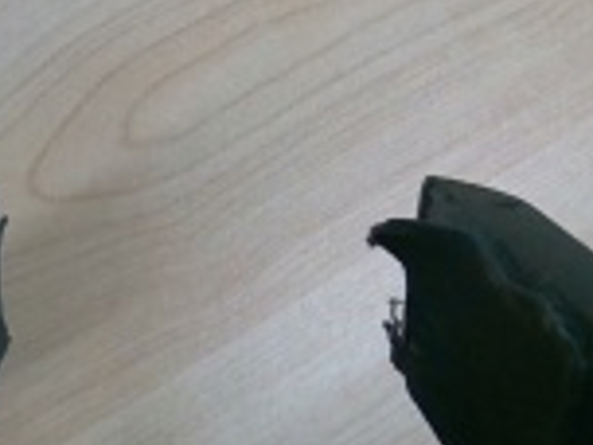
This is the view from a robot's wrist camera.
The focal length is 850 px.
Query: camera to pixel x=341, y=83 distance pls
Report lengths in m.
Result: 0.185 meters from the camera.
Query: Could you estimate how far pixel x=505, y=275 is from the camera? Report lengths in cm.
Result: That's 9.3 centimeters.
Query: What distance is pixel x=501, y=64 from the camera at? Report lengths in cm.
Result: Roughly 19.6 centimeters.
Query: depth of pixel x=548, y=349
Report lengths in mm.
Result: It's 84 millimeters away.
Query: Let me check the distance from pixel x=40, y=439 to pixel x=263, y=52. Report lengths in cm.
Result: Just about 9.2 centimeters.
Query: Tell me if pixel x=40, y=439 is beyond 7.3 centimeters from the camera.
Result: yes
